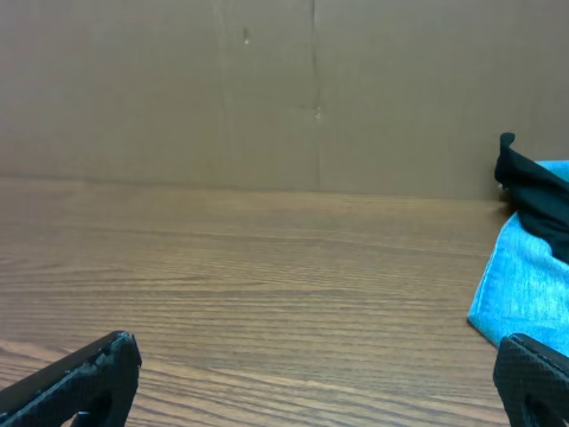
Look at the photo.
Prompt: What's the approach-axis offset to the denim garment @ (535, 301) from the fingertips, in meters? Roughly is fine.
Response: The denim garment @ (535, 301) lies ahead of the gripper tips, along the gripper axis, by 0.23 meters.

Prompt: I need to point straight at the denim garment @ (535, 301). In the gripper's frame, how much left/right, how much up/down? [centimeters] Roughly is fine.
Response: To center the denim garment @ (535, 301) on the tool axis, the gripper moves 21 centimeters to the right and 16 centimeters down.

